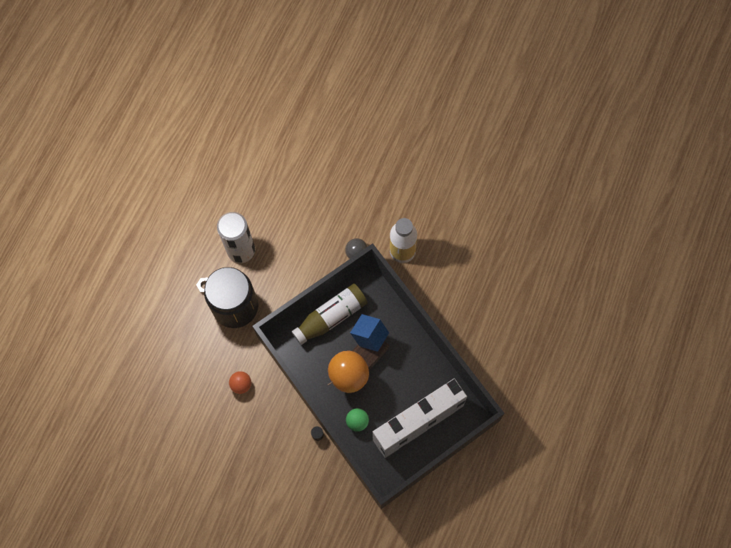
Prompt: What is the distance between the jar at [230, 297] and the bottle at [402, 241], measured point to point? Tell me briefly.
Response: About 32 centimetres, straight-line.

Prompt: I'm wondering how far point [474, 534] is from point [672, 161]. Tell me briefly.
Response: Around 80 centimetres, point to point.

Prompt: How far is the cap at [317, 433] to the ball at [355, 247]? Answer in a sentence.
Response: It comes to 34 centimetres.

Prompt: What is the distance between the camera and the jar at [230, 297]? Answer in a sentence.
Response: I'd estimate 183 centimetres.

